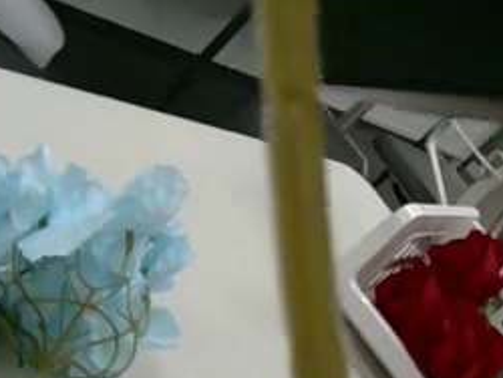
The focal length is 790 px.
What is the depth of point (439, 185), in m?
2.721
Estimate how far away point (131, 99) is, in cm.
260.3
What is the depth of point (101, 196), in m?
0.362
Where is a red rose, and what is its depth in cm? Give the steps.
Pixel: (477, 268)
Endpoints: (463, 240), (486, 300)
Size in pixels = √((486 - 463)² + (300 - 240)²) = 64 px
Physical size ≈ 6.5 cm
Depth = focal length · physical size / size in pixels = 790 · 6.5 / 64 = 80.2 cm
